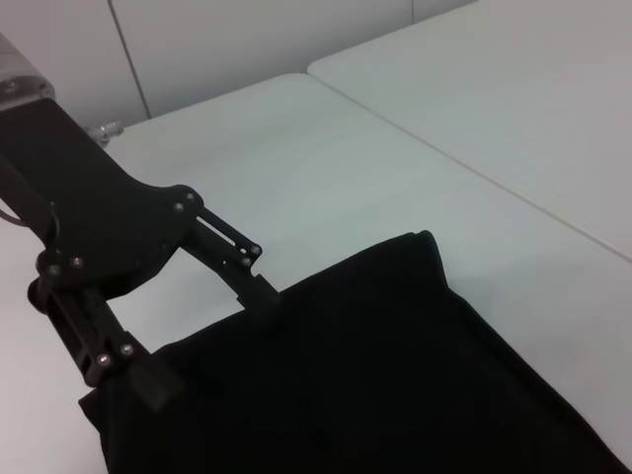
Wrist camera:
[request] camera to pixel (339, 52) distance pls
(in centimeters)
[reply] 79.0
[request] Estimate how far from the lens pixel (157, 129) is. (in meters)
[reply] 0.685
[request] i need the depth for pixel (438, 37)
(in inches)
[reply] 30.8
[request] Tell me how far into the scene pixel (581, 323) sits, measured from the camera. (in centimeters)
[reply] 37.1
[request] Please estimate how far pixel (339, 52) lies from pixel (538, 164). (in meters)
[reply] 0.367
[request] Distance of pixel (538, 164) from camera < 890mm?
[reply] Yes.
